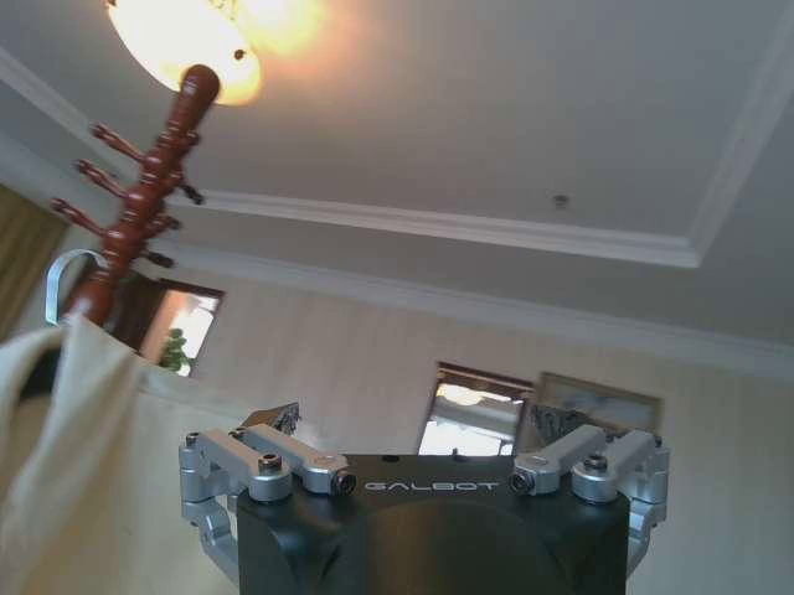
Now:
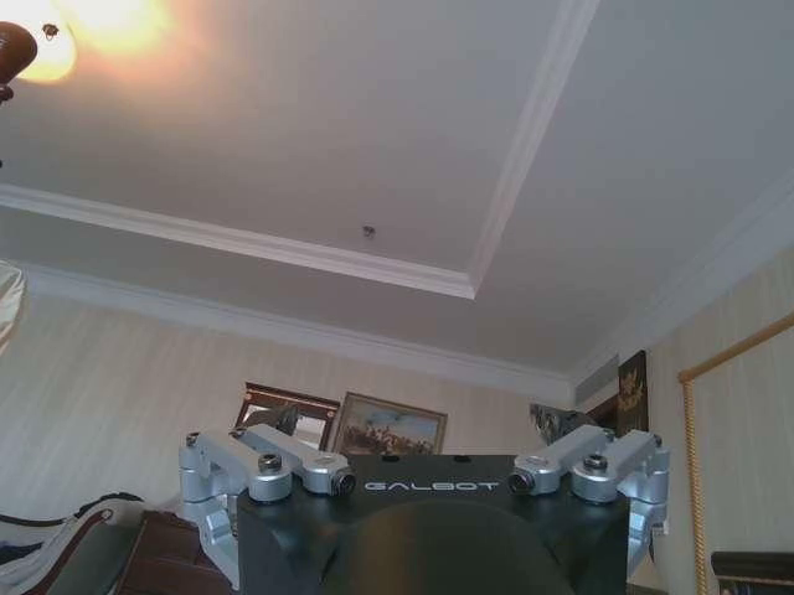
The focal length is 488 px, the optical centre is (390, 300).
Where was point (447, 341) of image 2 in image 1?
[661, 315]
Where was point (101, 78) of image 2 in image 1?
[285, 86]
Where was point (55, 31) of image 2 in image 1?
[242, 54]
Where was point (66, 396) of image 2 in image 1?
[285, 372]
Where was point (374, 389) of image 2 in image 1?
[573, 369]
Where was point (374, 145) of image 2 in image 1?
[564, 104]
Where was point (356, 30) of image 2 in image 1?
out of view
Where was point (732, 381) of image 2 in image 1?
out of view
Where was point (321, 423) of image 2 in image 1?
[518, 404]
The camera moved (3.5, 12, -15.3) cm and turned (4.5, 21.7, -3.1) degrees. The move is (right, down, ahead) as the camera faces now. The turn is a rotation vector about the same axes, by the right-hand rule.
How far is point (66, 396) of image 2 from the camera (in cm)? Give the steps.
In image 1: (285, 372)
Lens distortion: small
Without the rotation = (285, 372) rotated by (-4.5, -21.7, 3.1) degrees = (53, 416)
Shift in y = 416 - 396 = 20 px
Pixels from centre = 416 - 300 = 116 px
Depth = (focal length * move down - pixels from centre * move ahead) / shift = (488 * 12 - 116 * (-15.3)) / 20 = (5856 - (-1774.8)) / 20 = 7630.8 / 20 = 381.5 cm
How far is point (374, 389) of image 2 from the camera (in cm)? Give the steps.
In image 1: (573, 369)
Lens distortion: small
Without the rotation = (573, 369) rotated by (-4.5, -21.7, 3.1) degrees = (377, 408)
Shift in y = 408 - 389 = 19 px
Pixels from centre = 408 - 300 = 108 px
Depth = (focal length * move down - pixels from centre * move ahead) / shift = (488 * 12 - 108 * (-15.3)) / 19 = (5856 - (-1652.4)) / 19 = 7508.4 / 19 = 395.2 cm
